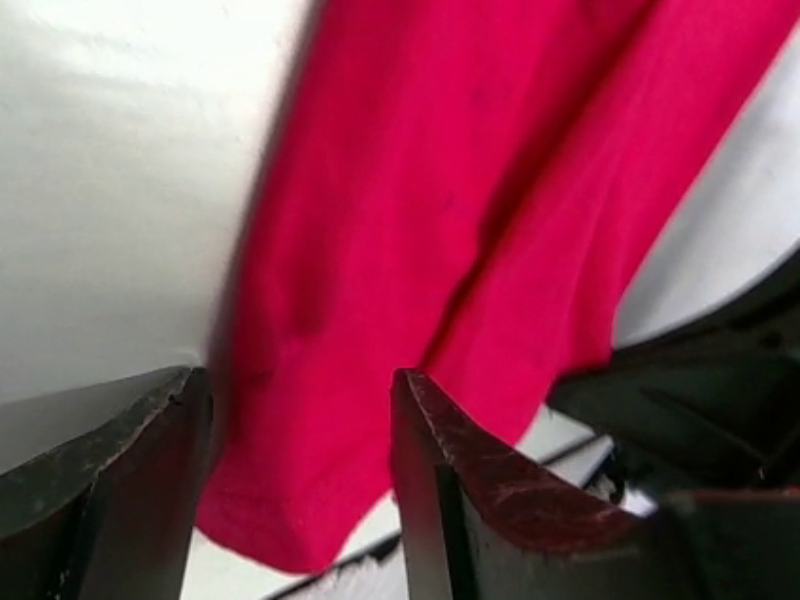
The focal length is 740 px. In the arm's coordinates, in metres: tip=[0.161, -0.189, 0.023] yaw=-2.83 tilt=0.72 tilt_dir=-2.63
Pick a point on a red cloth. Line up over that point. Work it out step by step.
Red cloth: at (553, 17)
Going straight down, the gripper lands at: (281, 372)
Gap right in the image ≈ 0.079 m
Gap up in the image ≈ 0.051 m
Image right, in the arm's axes = (cos(yaw), sin(yaw)) = (cos(-2.83), sin(-2.83)) = (-0.952, -0.307)
Image up, in the arm's axes = (-sin(yaw), cos(yaw)) = (0.307, -0.952)
Move = gap right * image right + gap up * image up = 0.079 * (-0.952, -0.307) + 0.051 * (0.307, -0.952) = (-0.060, -0.073) m
New position = tip + move = (0.161, -0.189) + (-0.060, -0.073) = (0.101, -0.262) m
Length of the move = sqrt((-0.060)^2 + (-0.073)^2) = 0.094 m
Lined up before the move (within 0.02 m)? 0.094 >= 0.02, so no
